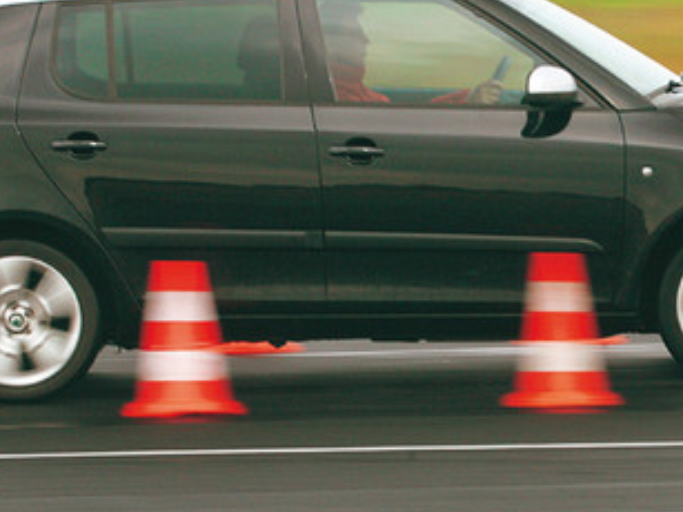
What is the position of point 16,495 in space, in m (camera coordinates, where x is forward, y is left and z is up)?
(15.92, 1.09, -0.80)

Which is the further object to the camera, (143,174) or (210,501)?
(143,174)

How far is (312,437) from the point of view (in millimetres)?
17750

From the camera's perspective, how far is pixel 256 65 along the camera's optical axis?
61.9 feet

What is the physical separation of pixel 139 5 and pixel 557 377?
223 cm

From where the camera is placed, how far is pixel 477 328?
740 inches

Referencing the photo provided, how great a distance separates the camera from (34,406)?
19228 mm

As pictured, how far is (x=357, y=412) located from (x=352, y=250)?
0.65m

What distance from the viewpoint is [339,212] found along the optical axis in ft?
61.3

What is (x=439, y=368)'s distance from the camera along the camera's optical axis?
832 inches

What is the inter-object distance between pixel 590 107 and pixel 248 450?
2.38 metres

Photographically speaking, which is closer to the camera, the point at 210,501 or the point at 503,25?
the point at 210,501

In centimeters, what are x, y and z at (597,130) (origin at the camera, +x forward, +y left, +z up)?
(1871, -101, 50)

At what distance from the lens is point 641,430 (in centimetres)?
1761

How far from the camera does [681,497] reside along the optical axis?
601 inches

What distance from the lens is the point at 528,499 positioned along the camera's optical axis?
15.3m

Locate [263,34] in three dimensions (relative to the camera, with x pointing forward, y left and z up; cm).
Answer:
(1888, 31, 88)

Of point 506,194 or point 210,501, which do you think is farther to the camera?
point 506,194

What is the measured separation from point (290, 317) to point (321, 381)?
1.70 m

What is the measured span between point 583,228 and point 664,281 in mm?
405

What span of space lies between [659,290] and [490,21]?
1.28 meters
